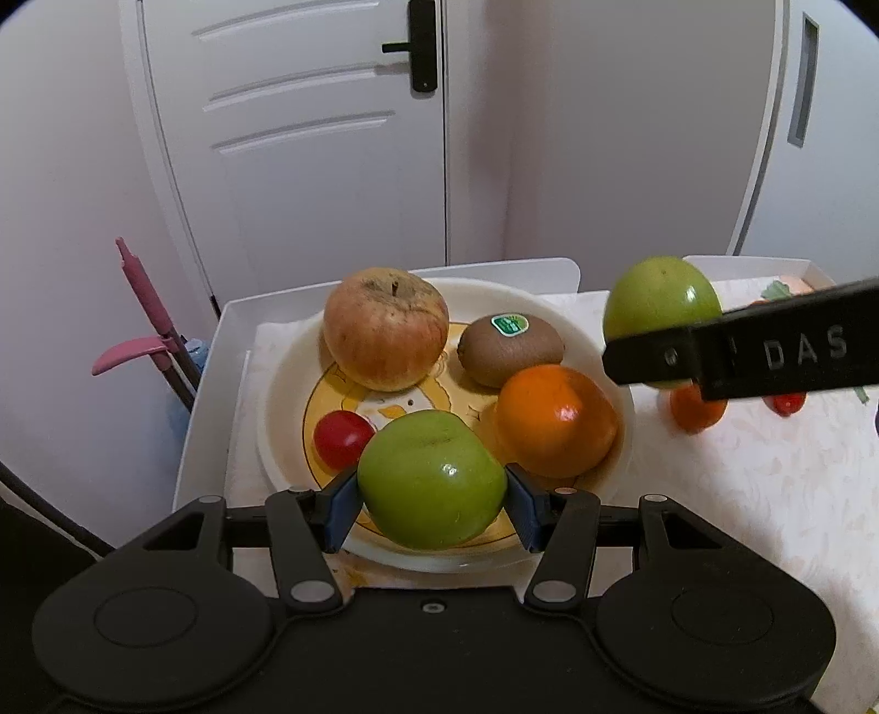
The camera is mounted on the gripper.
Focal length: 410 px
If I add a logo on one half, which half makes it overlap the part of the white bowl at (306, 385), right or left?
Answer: left
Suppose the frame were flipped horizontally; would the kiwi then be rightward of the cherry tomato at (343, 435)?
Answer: no
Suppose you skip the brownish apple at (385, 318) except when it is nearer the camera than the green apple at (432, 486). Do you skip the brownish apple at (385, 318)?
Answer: yes
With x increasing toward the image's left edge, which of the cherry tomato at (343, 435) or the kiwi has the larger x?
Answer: the cherry tomato
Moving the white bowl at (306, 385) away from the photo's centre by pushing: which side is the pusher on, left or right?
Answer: right
